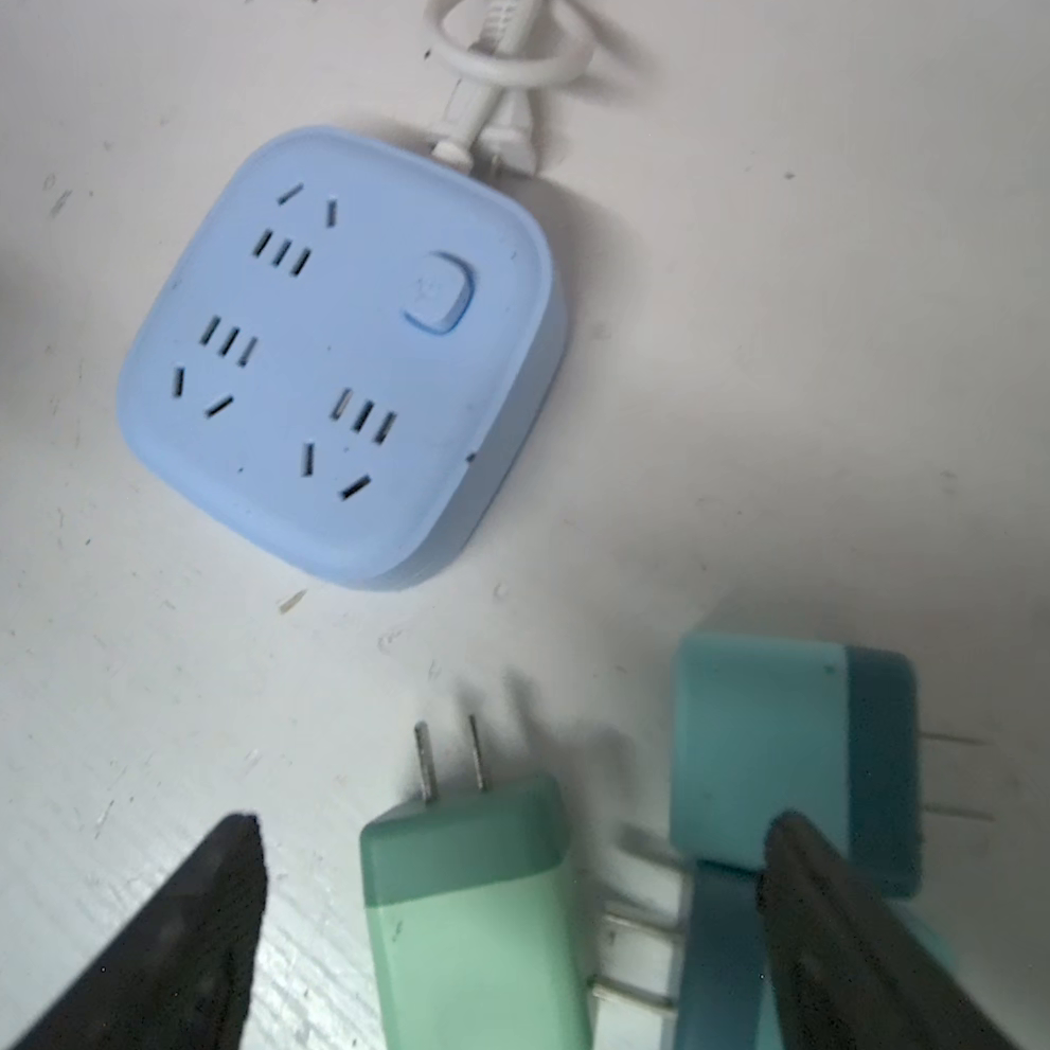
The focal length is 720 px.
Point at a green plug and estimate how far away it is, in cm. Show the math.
Position in the image: (464, 864)
Opposite edges: (367, 914), (574, 890)
Apparent span = √((574 − 367)² + (914 − 890)²) = 208 px
Actual span ≈ 4.3 cm
Depth = focal length × actual span ÷ apparent span = 720 × 4.3 ÷ 208 = 14.9 cm
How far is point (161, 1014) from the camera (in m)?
0.068
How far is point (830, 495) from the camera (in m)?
0.172
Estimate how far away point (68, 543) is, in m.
0.208
